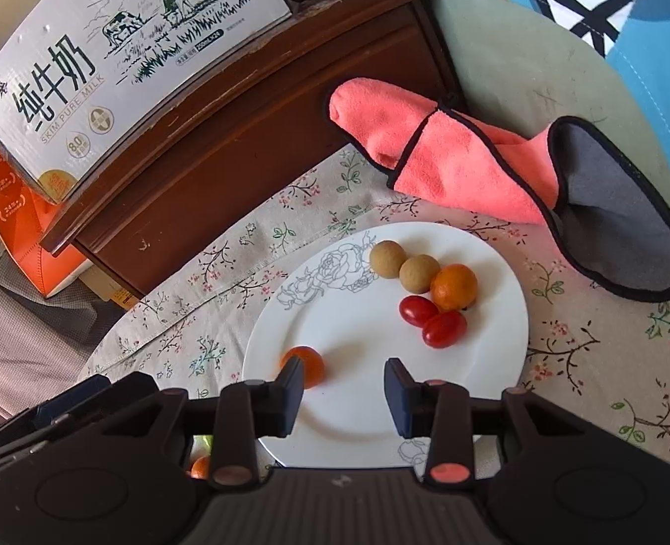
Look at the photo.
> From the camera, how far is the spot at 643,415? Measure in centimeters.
Approximately 13.2 cm.
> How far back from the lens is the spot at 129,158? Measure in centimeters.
It's 29.4 cm away.
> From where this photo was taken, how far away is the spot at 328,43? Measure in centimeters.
Somewhere near 28.9 cm.
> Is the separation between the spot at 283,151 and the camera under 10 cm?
no
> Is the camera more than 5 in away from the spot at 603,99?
yes
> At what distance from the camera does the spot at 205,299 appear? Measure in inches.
14.9 in from the camera.
